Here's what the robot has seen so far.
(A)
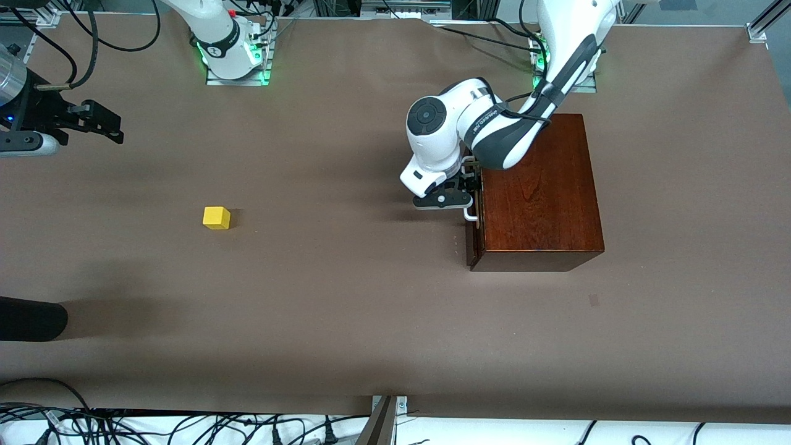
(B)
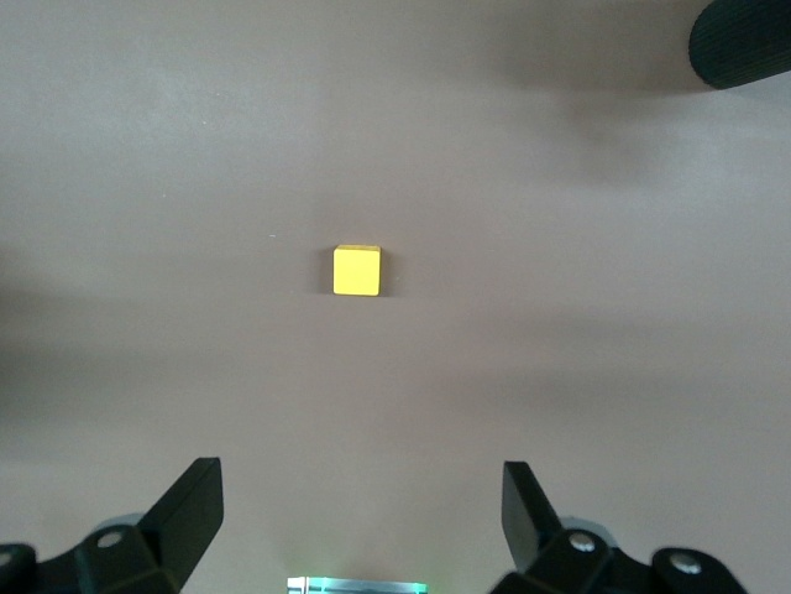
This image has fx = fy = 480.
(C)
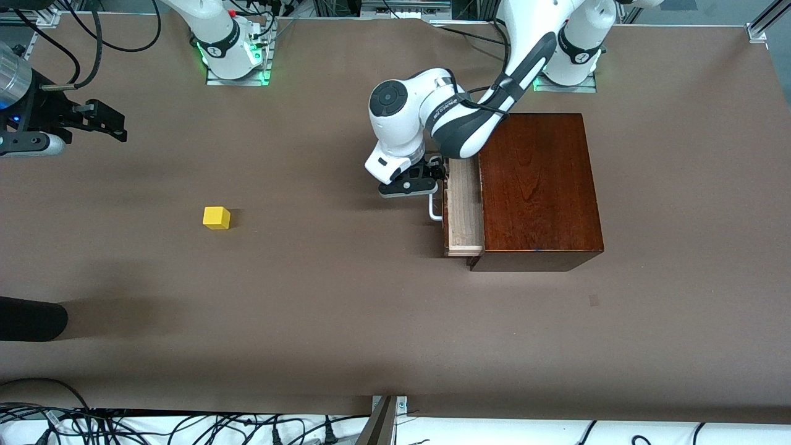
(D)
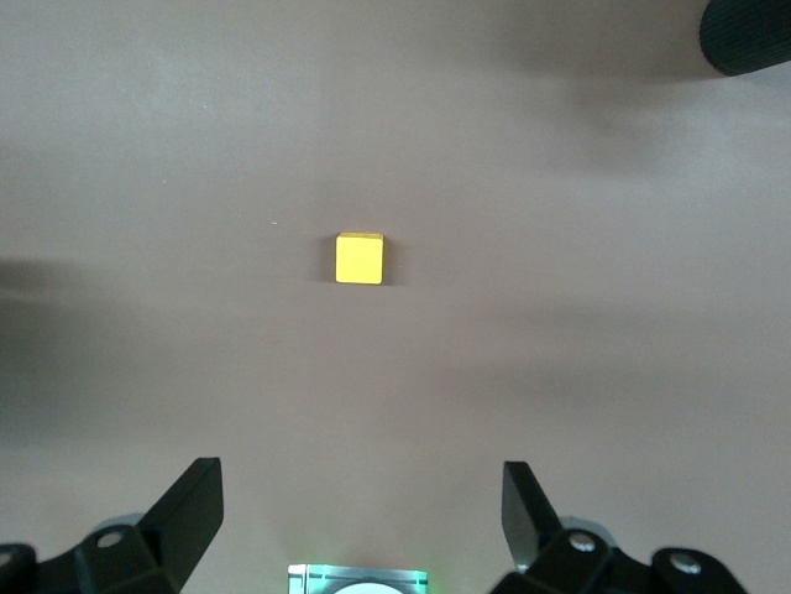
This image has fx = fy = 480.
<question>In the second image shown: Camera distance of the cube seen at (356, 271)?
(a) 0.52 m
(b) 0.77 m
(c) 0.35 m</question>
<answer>(a)</answer>
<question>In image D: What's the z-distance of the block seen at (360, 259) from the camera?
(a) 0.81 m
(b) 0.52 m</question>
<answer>(b)</answer>
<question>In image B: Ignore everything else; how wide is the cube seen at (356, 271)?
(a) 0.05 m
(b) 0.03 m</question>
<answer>(a)</answer>
